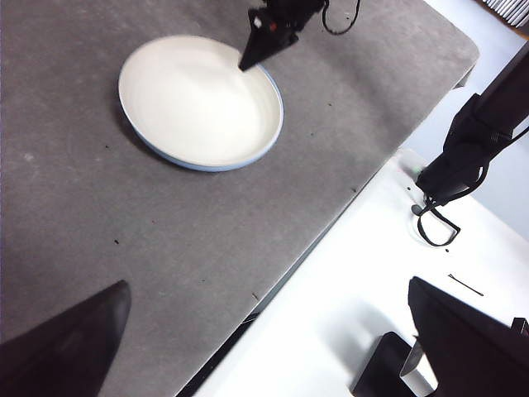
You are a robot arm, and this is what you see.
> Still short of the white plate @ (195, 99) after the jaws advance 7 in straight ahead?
Yes
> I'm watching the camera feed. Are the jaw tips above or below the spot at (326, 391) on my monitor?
In the picture, the jaw tips are above the spot at (326, 391).
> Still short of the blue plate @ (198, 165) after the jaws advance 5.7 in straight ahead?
Yes
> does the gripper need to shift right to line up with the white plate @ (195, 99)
No
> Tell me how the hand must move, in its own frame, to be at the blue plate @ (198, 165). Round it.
Shift 9 cm to the left, 5 cm down and 34 cm forward.
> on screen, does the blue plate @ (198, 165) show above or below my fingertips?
In the 2D image, the blue plate @ (198, 165) is above the fingertips.
